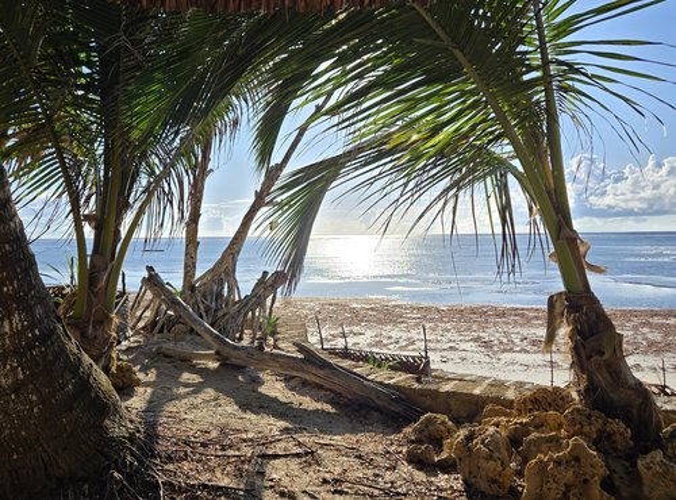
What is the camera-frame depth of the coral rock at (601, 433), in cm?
201.8
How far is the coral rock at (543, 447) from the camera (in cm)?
202.5
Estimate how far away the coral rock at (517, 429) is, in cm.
222.9
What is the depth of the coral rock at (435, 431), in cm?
258.6
